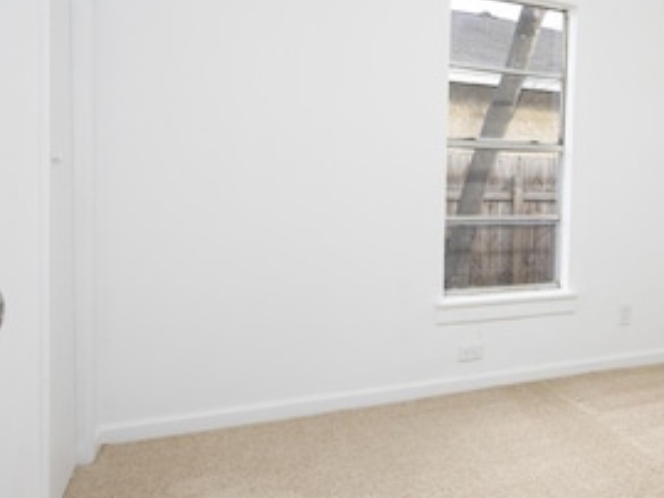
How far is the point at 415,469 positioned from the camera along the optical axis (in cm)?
249

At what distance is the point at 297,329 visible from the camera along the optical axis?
302 centimetres

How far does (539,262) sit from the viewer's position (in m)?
3.41

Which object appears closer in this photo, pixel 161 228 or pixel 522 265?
pixel 161 228

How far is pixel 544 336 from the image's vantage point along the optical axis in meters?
3.31

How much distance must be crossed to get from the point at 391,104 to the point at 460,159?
0.54 meters

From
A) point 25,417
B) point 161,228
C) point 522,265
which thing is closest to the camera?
point 25,417

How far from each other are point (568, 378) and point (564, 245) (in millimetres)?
757

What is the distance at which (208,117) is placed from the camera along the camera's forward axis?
283cm

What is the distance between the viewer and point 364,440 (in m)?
2.79

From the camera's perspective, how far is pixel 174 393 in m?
2.96

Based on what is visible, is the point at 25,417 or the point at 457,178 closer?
the point at 25,417

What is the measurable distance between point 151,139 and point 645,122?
2612 millimetres

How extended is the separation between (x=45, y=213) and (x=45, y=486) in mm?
771

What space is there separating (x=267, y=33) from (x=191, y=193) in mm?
768

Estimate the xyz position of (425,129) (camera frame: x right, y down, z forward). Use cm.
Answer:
(49, -60, 302)

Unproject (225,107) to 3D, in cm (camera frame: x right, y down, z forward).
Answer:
(-41, -63, 283)

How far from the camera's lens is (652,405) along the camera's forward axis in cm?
287

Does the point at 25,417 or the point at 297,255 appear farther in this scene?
the point at 297,255

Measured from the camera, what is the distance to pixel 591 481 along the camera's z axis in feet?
7.39

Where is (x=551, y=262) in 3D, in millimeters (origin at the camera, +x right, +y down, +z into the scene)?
(1301, 84, 3418)

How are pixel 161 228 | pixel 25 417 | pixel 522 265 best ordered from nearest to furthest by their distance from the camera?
pixel 25 417 → pixel 161 228 → pixel 522 265

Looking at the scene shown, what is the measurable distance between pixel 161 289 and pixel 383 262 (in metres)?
0.95
